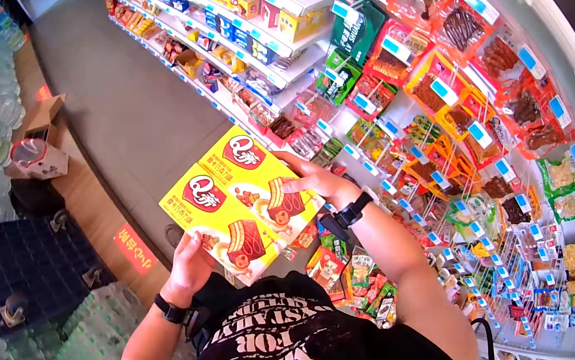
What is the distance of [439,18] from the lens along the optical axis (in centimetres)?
53.1

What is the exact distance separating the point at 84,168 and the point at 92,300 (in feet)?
3.325

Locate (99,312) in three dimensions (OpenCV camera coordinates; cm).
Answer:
(-86.1, 63.1, 78.3)

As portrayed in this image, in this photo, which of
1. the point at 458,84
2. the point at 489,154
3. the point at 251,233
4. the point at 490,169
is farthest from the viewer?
the point at 490,169

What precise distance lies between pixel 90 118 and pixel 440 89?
2.414 m

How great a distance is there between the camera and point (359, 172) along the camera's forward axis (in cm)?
146.2

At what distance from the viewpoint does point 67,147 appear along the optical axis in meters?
1.293

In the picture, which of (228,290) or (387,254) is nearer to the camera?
(387,254)

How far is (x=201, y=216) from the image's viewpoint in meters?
0.417

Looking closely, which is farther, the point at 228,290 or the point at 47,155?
the point at 47,155

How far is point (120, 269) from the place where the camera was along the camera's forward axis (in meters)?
1.160

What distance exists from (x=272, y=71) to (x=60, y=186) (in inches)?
64.98

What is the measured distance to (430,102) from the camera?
31.80 inches

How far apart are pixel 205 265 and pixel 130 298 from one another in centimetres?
103.0

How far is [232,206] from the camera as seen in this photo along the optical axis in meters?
0.431

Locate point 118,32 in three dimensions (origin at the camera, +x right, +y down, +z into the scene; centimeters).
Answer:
(-212.5, -194.6, 221.4)

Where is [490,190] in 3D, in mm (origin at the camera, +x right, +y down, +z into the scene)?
(824, 40, 744)

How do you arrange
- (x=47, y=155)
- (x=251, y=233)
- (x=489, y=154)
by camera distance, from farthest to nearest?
(x=47, y=155) > (x=489, y=154) > (x=251, y=233)

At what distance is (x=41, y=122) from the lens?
48.20 inches

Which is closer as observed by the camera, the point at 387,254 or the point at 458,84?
the point at 387,254

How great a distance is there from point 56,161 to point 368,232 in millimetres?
1872

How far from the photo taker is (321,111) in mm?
1266

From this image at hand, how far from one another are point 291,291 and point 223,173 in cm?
50.6
